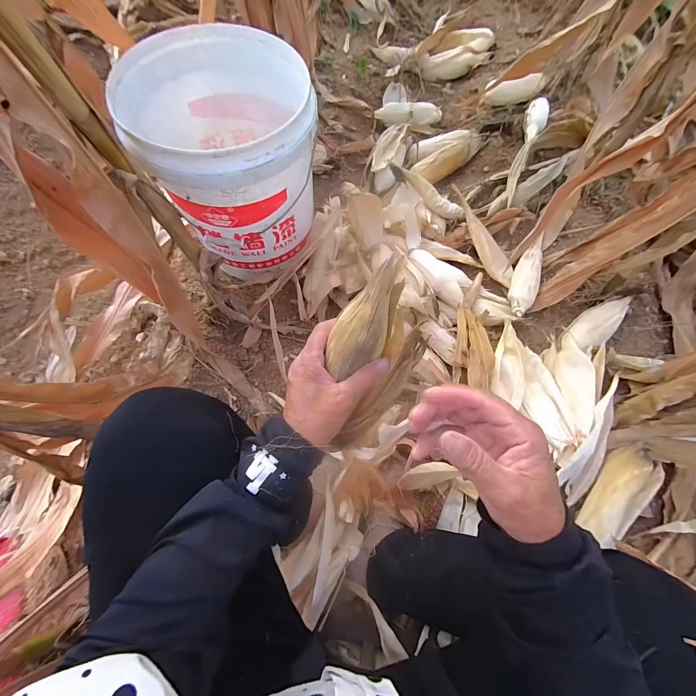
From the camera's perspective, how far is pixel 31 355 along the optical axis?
80.8cm

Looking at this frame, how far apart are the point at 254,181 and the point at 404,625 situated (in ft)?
2.588

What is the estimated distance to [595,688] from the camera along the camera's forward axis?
0.215 metres

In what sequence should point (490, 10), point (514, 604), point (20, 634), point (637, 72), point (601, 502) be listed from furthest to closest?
point (490, 10) > point (637, 72) > point (601, 502) > point (20, 634) > point (514, 604)

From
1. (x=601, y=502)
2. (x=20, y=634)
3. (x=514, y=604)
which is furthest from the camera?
(x=601, y=502)

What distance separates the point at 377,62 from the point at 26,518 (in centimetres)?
163.3

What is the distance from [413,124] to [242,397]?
98.0 centimetres

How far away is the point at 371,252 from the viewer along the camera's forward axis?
74.6 cm

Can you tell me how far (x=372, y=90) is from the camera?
3.490ft

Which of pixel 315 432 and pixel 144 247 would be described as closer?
pixel 315 432

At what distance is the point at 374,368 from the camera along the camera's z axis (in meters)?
0.290

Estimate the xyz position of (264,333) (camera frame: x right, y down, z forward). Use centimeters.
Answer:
(-19.3, -3.4, 72.3)

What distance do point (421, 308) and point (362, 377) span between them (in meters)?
0.431

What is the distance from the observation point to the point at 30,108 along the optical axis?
306 mm

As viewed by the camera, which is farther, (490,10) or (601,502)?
(490,10)

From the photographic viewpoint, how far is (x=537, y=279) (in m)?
0.671

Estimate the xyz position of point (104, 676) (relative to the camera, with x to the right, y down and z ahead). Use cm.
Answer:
(-13.9, 18.8, 18.0)

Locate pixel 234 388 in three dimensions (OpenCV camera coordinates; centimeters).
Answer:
(-24.3, 8.8, 67.2)

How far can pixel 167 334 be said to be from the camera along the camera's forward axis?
0.648 metres

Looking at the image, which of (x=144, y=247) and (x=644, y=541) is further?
(x=644, y=541)

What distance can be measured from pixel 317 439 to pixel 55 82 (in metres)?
0.461

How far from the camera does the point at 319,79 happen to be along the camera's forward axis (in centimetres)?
99.5

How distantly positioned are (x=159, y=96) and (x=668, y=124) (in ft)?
2.615
